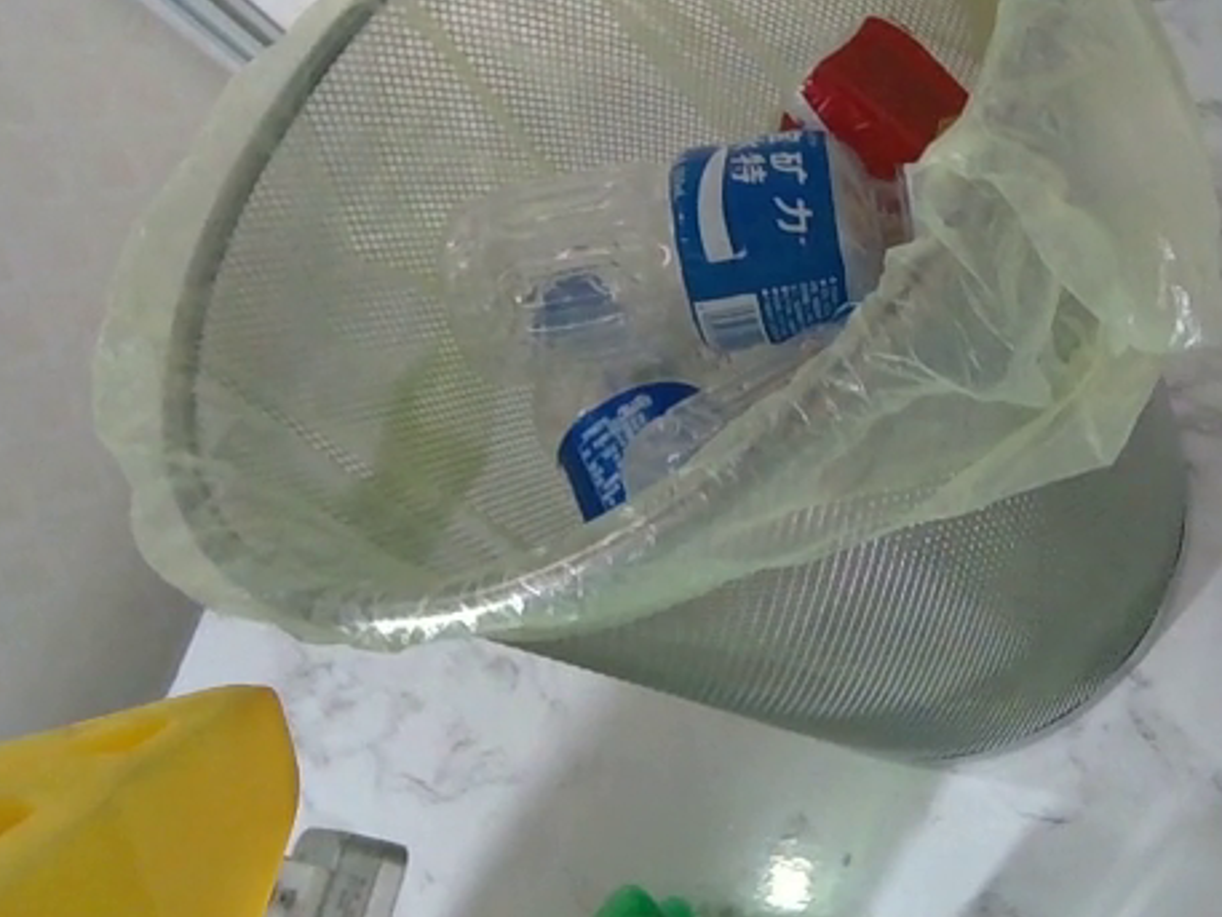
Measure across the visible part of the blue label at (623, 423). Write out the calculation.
Physical size ≈ 4.4 cm
Opposite edges: (576, 496), (650, 382)
Apparent size = √((650 − 576)² + (496 − 382)²) = 136 px
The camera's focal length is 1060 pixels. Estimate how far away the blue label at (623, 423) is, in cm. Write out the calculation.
Depth = focal length × physical size / apparent size = 1060 × 4.4 / 136 = 34.3 cm
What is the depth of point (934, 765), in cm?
41.3
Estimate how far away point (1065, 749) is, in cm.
39.7
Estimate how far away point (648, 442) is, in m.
0.261
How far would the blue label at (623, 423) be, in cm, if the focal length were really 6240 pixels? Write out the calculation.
Depth = focal length × physical size / apparent size = 6240 × 4.4 / 136 = 201.9 cm
